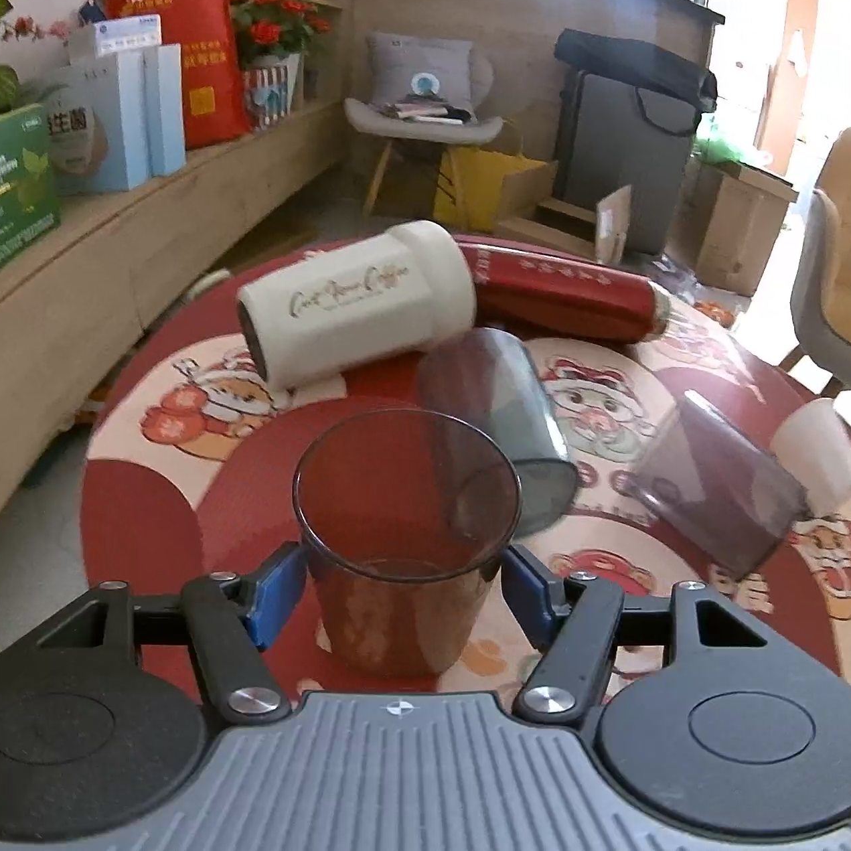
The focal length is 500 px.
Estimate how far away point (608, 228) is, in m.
1.192
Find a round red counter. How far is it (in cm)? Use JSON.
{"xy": [155, 510], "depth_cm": 23.7}
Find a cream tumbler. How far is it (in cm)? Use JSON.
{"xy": [355, 304], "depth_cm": 27.8}
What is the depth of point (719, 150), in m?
1.316
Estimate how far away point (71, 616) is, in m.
0.074
